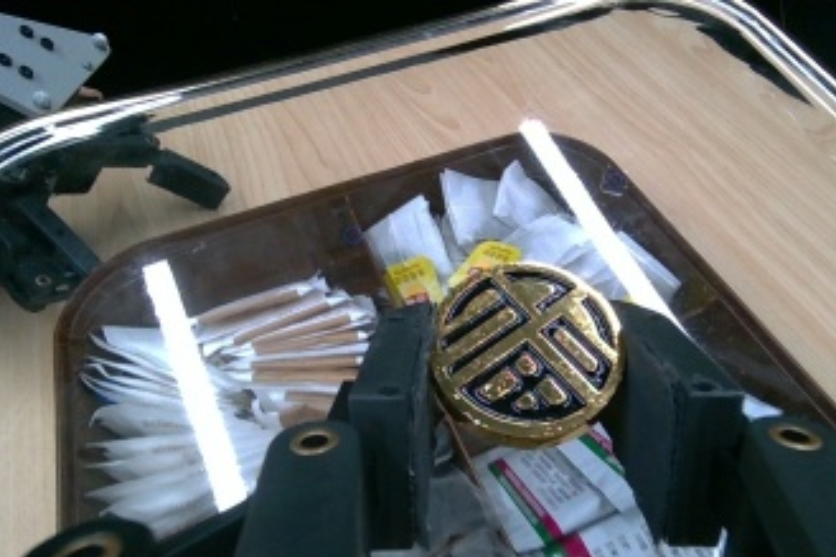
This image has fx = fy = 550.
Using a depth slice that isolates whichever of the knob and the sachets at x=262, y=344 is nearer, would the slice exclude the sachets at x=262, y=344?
yes
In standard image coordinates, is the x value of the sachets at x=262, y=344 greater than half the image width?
no
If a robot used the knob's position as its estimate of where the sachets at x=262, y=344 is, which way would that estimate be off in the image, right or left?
right
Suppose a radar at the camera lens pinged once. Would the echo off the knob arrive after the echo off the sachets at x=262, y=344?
no
